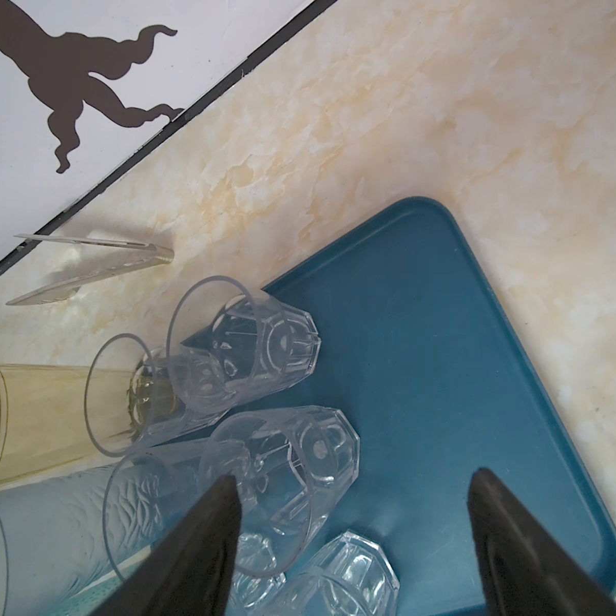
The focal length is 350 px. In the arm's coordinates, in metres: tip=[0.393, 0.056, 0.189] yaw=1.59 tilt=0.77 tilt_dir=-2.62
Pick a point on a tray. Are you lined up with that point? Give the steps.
Tray: at (435, 373)
Going straight down, the gripper lands at: (452, 411)
Offset right in the image: about -0.011 m
Offset up in the image: about 0.024 m
Image right, in the arm's axes = (cos(yaw), sin(yaw)) = (cos(1.59), sin(1.59)) = (-0.019, 1.000)
Image up, in the arm's axes = (-sin(yaw), cos(yaw)) = (-1.000, -0.019)
Move = offset right * image right + offset up * image up = -0.011 * (-0.019, 1.000) + 0.024 * (-1.000, -0.019) = (-0.024, -0.011) m
Goal = tip + move = (0.393, 0.056) + (-0.024, -0.011) = (0.369, 0.045) m
Distance to move = sqrt((-0.024)^2 + (-0.011)^2) = 0.026 m
Lined up (within 0.02 m)? 0.026 >= 0.02, so no
